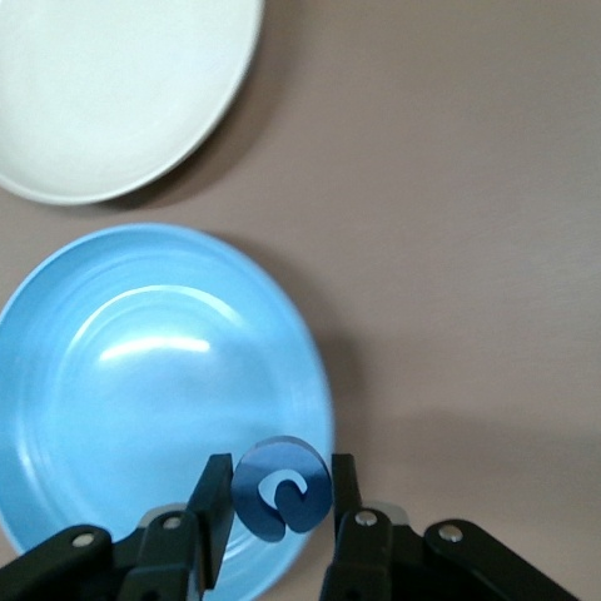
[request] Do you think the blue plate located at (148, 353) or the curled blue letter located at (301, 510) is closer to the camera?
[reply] The curled blue letter.
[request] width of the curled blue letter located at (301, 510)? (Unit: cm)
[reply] 3.1 cm.
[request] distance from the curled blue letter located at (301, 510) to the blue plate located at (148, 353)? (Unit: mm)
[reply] 152 mm.
